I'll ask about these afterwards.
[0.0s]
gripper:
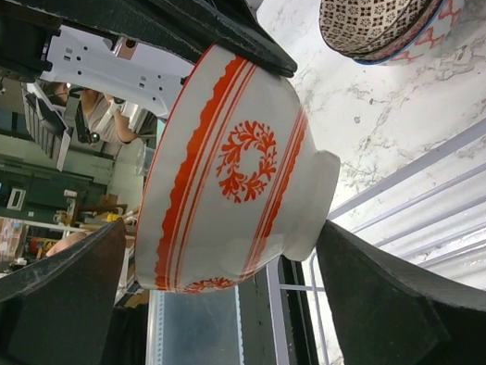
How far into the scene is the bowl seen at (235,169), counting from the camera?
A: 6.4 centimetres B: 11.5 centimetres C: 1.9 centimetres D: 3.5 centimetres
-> B
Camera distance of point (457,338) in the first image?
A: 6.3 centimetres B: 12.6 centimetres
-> A
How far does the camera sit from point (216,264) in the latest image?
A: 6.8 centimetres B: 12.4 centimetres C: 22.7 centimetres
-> B
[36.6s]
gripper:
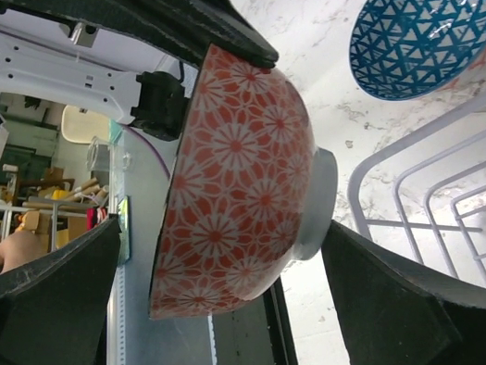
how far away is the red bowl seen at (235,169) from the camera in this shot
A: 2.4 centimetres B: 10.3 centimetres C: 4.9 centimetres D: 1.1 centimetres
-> B
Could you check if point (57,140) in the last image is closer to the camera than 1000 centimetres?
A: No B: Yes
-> B
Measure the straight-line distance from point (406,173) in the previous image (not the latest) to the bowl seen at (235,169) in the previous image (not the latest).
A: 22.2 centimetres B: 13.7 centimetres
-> B
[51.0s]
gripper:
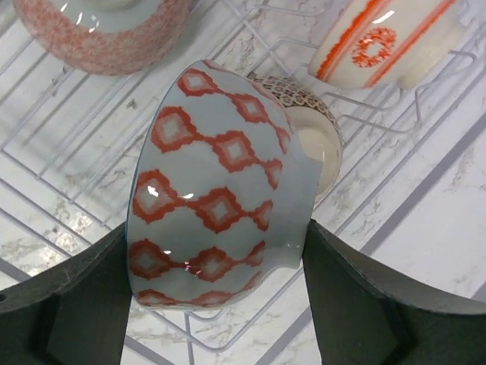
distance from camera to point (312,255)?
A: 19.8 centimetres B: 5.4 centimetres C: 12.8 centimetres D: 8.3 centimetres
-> C
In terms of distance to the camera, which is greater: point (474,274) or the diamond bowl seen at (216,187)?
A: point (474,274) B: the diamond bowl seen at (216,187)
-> A
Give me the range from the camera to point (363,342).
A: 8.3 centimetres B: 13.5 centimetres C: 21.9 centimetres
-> A
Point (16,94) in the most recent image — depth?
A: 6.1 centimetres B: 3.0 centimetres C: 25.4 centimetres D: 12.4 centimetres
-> C
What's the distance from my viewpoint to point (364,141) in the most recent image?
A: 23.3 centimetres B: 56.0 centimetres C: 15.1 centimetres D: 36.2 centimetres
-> D
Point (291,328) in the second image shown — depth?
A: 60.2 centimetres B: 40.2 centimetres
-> B
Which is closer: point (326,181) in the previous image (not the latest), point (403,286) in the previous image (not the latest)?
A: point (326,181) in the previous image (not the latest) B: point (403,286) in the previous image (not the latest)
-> B
